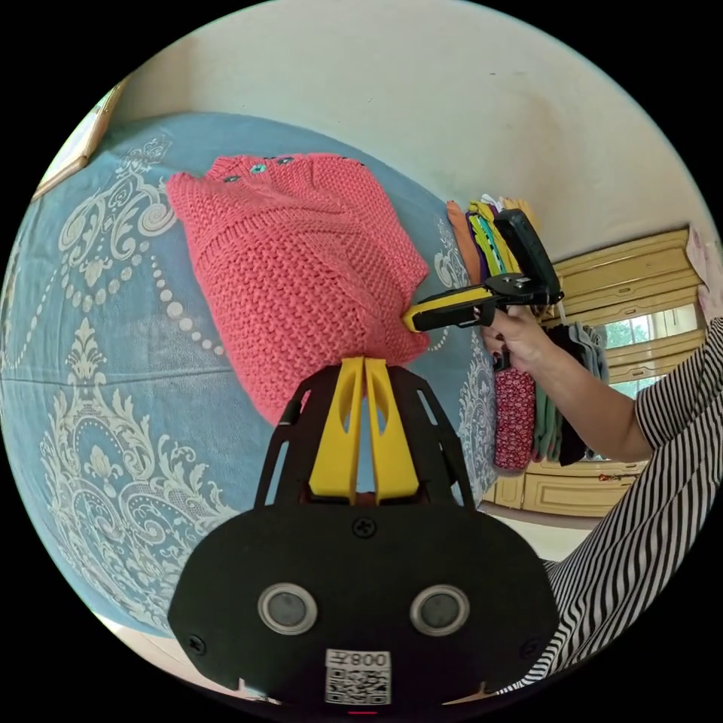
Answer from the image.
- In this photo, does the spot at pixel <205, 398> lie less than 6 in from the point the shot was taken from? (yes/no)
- No.
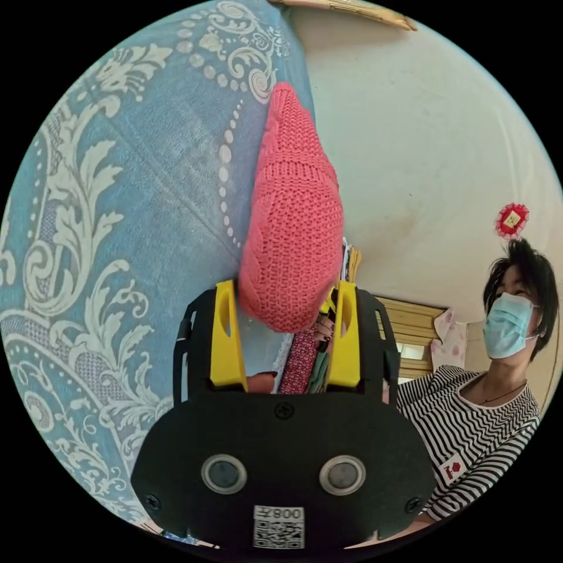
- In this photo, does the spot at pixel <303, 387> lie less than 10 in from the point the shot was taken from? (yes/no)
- No.
